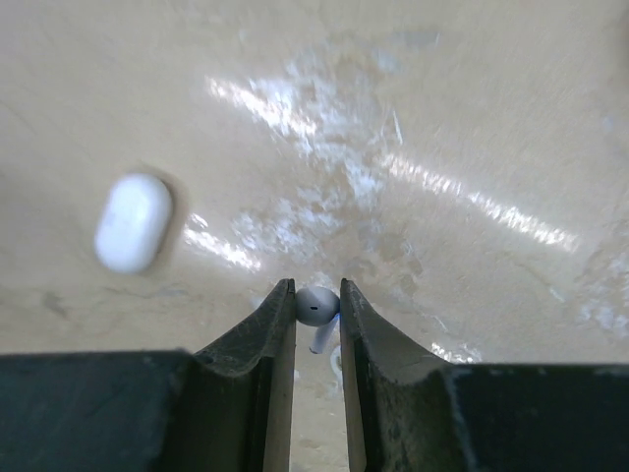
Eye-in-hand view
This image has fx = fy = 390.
From where this photo was taken, how far away is the spot at x=554, y=25?
8.4 inches
I'd like to know the distance between the spot at x=428, y=180 and the spot at x=210, y=78.
6.0 inches
Where along the depth axis is the spot at x=369, y=241, counting from the camera?
9.4 inches
Depth estimate for the spot at x=490, y=55, please.
8.6 inches
Distance of the spot at x=402, y=429 from the lens?
1.9 inches
